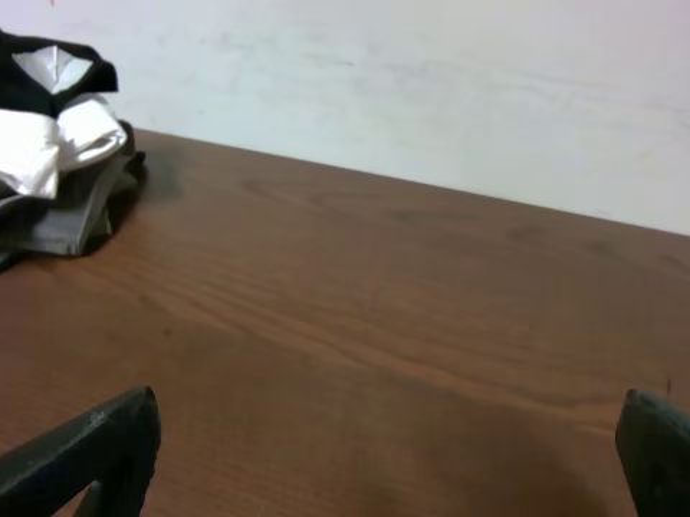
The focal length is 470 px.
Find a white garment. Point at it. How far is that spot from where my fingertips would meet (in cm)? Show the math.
Where the fingertips would meet: at (385, 427), depth: about 9.5 cm
White garment: at (22, 145), depth: about 38.0 cm
Forward = object depth - fingertip depth = 38.0 - 9.5 = 28.5 cm
Right of the fingertips: about -30.0 cm
Down from the fingertips: about -12.6 cm
Distance = sqrt(forward^2 + right^2 + down^2) = sqrt(28.5^2 + (-30.0)^2 + (-12.6)^2) = 43.3 cm
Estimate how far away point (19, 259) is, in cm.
41.3
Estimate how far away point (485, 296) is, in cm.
42.8
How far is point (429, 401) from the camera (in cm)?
31.9
